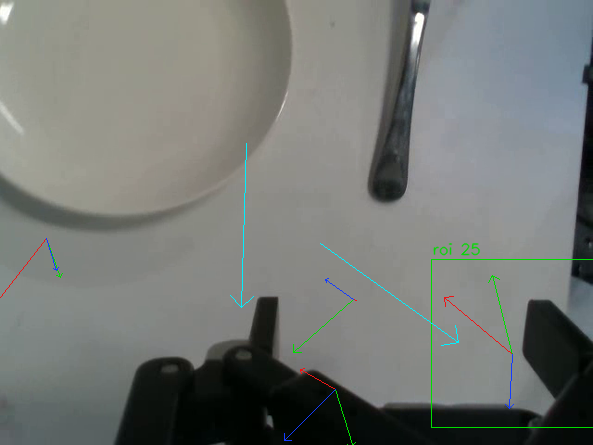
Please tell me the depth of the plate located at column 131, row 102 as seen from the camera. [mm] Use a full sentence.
Measured from the camera, the plate located at column 131, row 102 is 318 mm away.
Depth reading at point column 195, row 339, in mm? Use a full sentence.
From the viewpoint of this photo, point column 195, row 339 is 315 mm away.
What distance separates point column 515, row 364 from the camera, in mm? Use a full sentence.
From where the picture was taken, point column 515, row 364 is about 344 mm away.
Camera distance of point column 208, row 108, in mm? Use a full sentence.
Point column 208, row 108 has a depth from the camera of 325 mm.
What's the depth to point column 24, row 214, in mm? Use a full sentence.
Seen from the camera, point column 24, row 214 lies at a depth of 304 mm.
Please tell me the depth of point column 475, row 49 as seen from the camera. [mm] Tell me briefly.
The camera depth at point column 475, row 49 is 360 mm.
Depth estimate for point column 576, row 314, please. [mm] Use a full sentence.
The image puts point column 576, row 314 at a depth of 355 mm.
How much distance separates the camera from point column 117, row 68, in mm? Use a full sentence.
From where the picture was taken, point column 117, row 68 is about 318 mm away.
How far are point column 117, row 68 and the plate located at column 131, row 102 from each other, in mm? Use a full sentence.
The Euclidean distance from point column 117, row 68 to the plate located at column 131, row 102 measures 21 mm.
